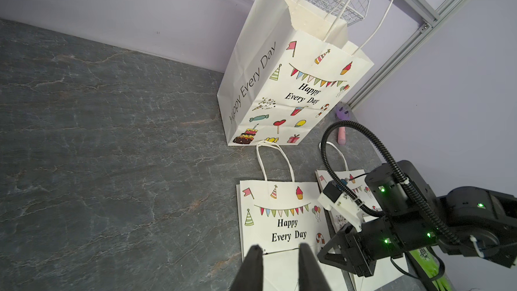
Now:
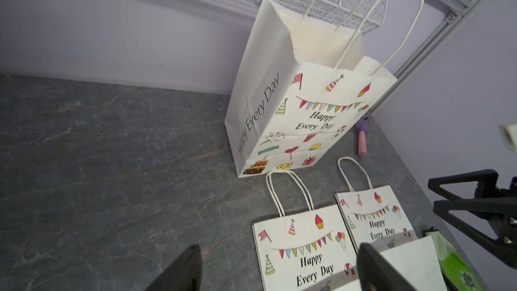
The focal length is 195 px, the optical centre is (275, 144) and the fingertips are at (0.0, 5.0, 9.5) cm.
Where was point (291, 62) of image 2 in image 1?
[287, 29]
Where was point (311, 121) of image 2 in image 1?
[300, 93]
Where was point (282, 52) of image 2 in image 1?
[280, 24]
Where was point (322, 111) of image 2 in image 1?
[310, 83]
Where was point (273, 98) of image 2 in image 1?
[268, 64]
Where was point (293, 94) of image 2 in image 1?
[286, 61]
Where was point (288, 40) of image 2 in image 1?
[287, 12]
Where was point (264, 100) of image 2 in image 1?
[260, 67]
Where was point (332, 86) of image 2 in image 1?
[320, 59]
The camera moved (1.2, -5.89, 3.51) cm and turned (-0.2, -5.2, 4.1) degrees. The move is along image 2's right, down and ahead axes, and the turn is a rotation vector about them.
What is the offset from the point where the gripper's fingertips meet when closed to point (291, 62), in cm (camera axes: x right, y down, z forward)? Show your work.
Same point in image 1: (287, 29)
Lens distortion: small, but non-square pixels can throw off triangulation
Depth ≈ 23.0 cm
Right of the camera ≈ 1.8 cm
Down from the camera ≈ -9.0 cm
Offset = (right, down, depth) - fingertips = (1.8, -9.0, 23.0) - (0.0, 5.0, 9.5) = (1.8, -14.0, 13.5) cm
Between the fingers? no
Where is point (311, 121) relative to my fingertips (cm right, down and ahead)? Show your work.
Same point in image 1: (300, 93)
Lens distortion: small, but non-square pixels can throw off triangulation
Depth ≈ 31.6 cm
Right of the camera ≈ 5.9 cm
Down from the camera ≈ -3.5 cm
Offset = (right, down, depth) - fingertips = (5.9, -3.5, 31.6) - (0.0, 5.0, 9.5) = (5.9, -8.5, 22.1) cm
Between the fingers? no
